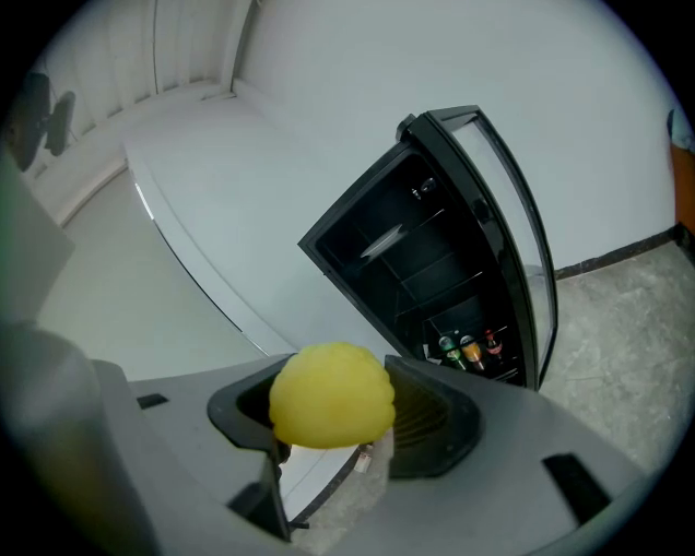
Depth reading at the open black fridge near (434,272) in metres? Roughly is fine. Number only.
0.65
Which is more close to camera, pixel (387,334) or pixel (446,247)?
pixel (387,334)
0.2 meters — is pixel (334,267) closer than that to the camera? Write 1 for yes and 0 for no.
0
